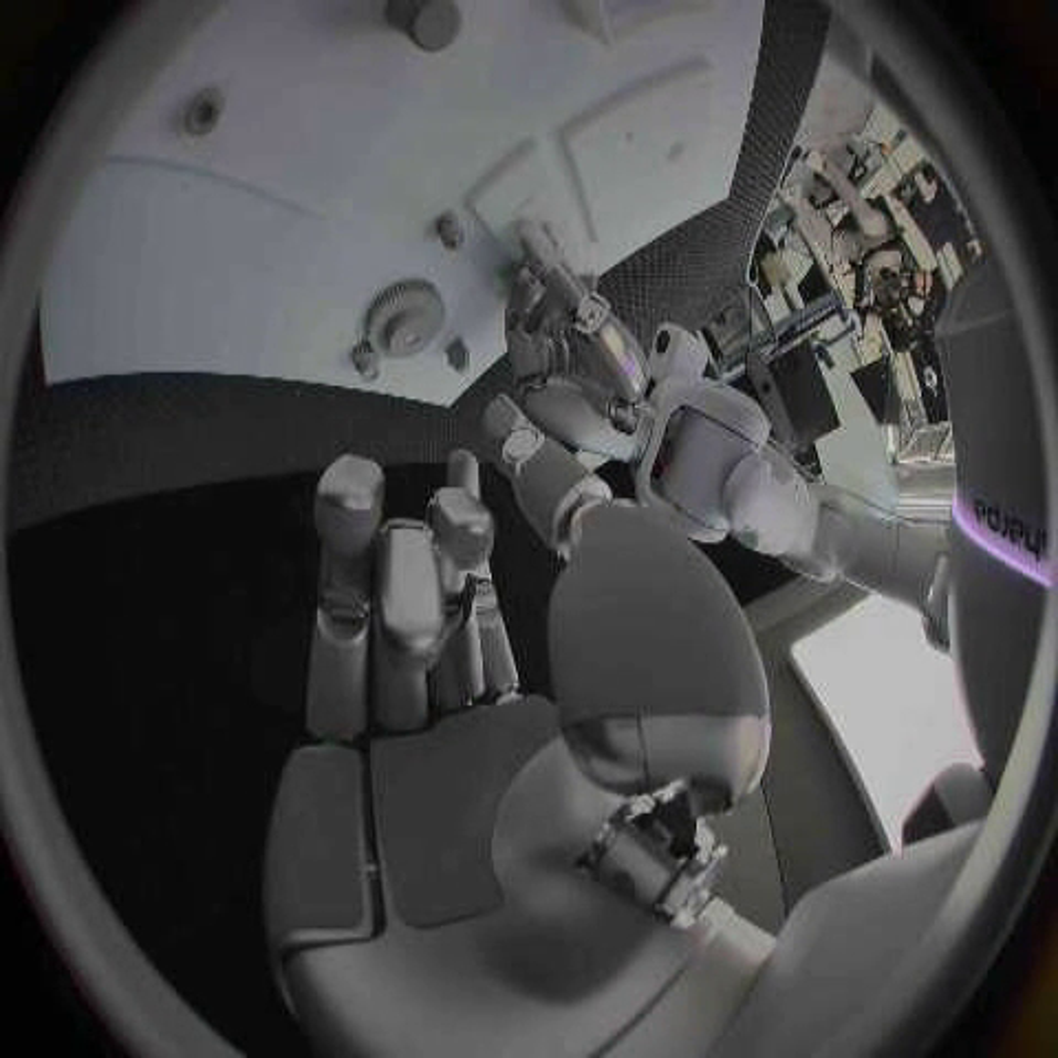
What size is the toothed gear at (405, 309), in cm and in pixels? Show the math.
True size ≈ 4.5 cm
Edge pixels: (405, 281), (405, 355)
Size in the image = 355 - 281 = 74 px
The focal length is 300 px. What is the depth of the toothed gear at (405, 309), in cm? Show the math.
Depth = focal length × true size / size in the image = 300 × 4.5 / 74 = 18.2 cm
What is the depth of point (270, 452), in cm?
22.6
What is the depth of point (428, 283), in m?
0.180
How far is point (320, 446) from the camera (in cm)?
27.7
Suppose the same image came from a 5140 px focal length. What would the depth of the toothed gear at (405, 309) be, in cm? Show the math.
Depth = focal length × true size / size in the image = 5140 × 4.5 / 74 = 312.6 cm
